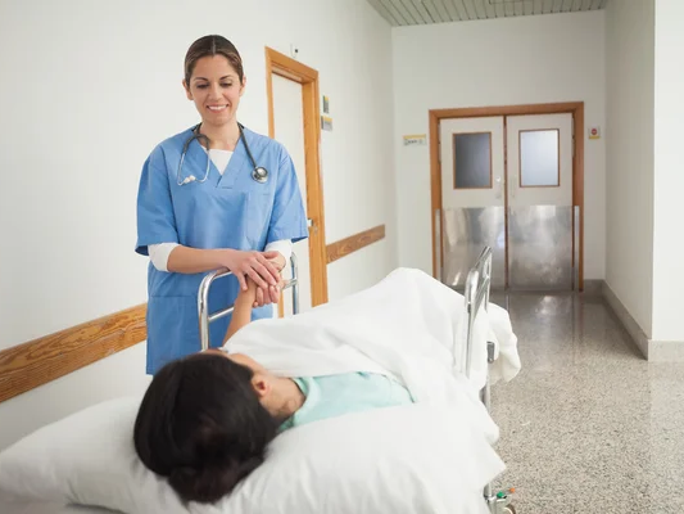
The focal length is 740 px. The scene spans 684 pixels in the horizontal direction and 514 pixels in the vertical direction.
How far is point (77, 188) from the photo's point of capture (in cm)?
258

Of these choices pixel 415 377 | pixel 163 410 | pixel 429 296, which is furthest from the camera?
pixel 429 296

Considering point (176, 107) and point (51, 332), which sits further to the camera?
point (176, 107)

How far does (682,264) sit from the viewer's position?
4538mm

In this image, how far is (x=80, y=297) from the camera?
261 centimetres

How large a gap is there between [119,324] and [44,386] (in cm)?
45

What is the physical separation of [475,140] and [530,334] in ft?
8.69

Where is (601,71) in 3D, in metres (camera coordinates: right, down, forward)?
(2.45, -1.76, 7.02)

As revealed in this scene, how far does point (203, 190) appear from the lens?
206 centimetres

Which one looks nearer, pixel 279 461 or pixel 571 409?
pixel 279 461

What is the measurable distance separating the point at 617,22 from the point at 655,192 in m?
2.21

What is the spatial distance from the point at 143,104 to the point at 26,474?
2007 millimetres

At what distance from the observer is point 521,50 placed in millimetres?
7176

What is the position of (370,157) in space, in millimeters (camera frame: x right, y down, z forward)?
(253, -892, 6659)

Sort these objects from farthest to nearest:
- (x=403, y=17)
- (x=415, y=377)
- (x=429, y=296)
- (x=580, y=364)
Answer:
(x=403, y=17) → (x=580, y=364) → (x=429, y=296) → (x=415, y=377)

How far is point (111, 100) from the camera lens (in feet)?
9.10

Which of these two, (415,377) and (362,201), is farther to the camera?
(362,201)

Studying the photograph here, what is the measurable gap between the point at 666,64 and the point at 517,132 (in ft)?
9.71

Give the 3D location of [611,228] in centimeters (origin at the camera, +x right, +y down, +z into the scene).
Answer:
(244, -26, 672)

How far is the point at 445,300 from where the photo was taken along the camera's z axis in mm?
2229

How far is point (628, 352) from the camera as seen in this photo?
4871 millimetres

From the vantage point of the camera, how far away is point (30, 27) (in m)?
2.36

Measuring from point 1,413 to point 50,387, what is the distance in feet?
0.73
